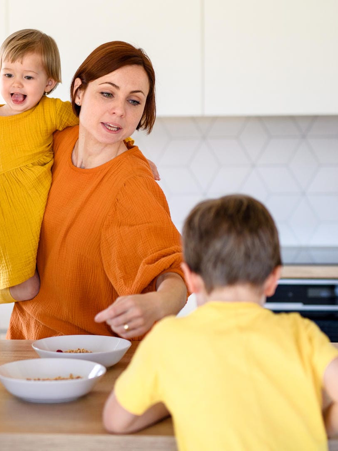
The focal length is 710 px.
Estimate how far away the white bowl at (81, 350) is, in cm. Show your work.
Opposite edges: (33, 341), (124, 355)
Actual size: about 19.5 cm
Size in the image = sqrt((124 - 33)^2 + (355 - 341)^2) = 92 px
Depth = focal length * actual size / size in the image = 710 * 19.5 / 92 = 150.5 cm
